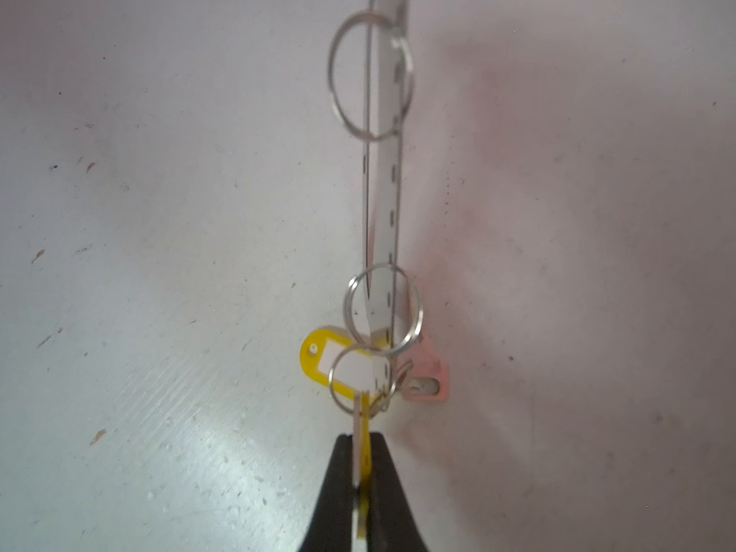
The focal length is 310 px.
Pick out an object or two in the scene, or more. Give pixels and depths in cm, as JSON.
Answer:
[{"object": "keys", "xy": [358, 430], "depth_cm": 9.0}]

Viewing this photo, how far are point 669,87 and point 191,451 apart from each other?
0.29 metres

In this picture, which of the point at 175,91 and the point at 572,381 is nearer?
the point at 572,381

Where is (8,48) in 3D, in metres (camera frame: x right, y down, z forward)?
(-0.318, -0.189, 0.256)

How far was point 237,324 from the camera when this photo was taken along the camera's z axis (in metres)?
0.16

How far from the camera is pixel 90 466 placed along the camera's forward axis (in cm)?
15.0

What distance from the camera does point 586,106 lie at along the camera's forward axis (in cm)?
16.2

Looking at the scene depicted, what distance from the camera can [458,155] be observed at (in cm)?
16.5

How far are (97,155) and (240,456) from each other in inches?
8.42

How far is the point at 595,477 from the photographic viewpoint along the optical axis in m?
0.12

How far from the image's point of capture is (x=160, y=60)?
0.22m

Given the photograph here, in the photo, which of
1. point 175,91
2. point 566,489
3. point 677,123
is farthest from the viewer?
point 175,91

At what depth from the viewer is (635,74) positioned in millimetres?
163

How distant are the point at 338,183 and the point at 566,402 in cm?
14.3

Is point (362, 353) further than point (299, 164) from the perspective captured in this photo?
No

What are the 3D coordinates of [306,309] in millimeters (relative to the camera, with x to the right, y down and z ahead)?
(-32, 16, 155)

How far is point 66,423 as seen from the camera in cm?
15.8

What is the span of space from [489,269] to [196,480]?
6.52 inches
